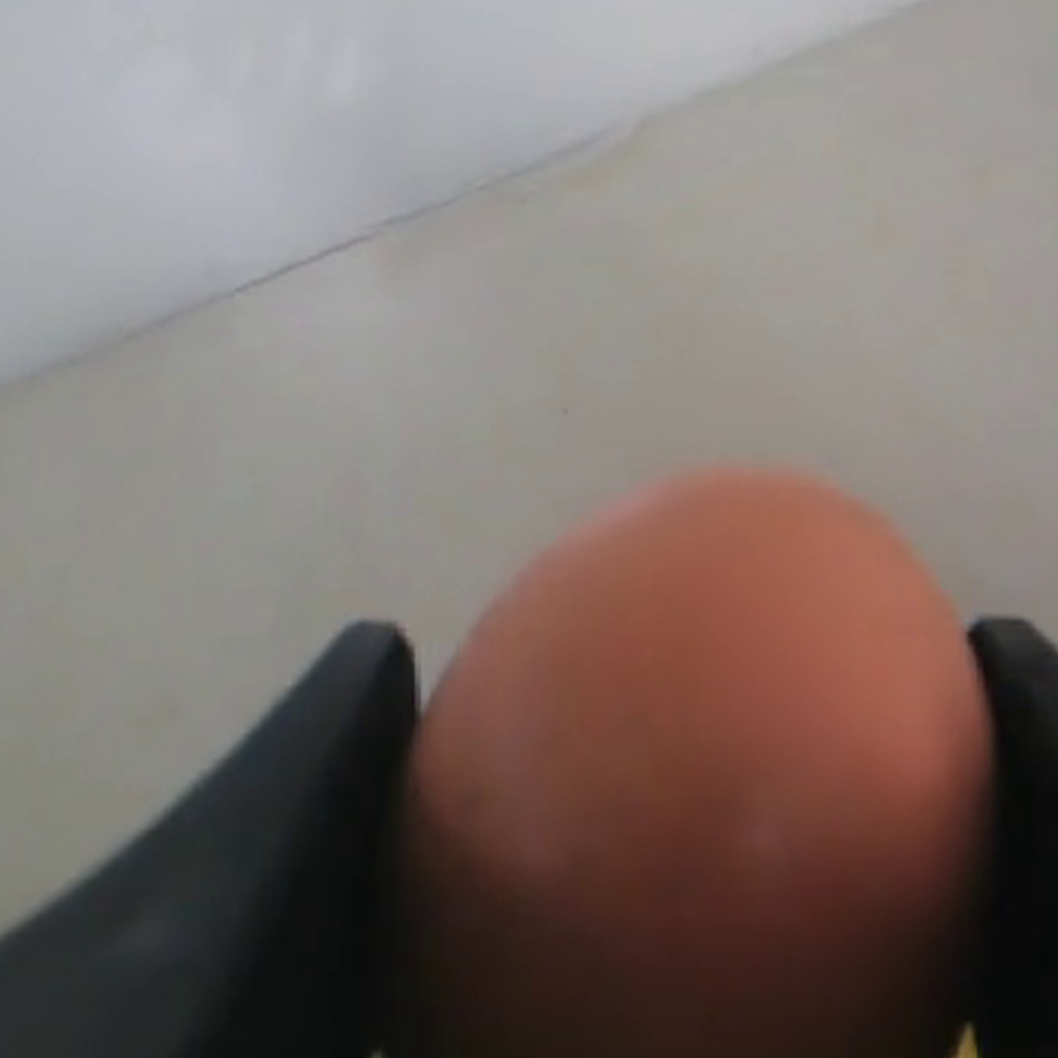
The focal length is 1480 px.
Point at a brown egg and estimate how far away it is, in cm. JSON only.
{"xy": [695, 810], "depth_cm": 8.9}
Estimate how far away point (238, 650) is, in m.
0.344
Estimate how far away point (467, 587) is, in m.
0.336
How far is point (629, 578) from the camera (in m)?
0.102
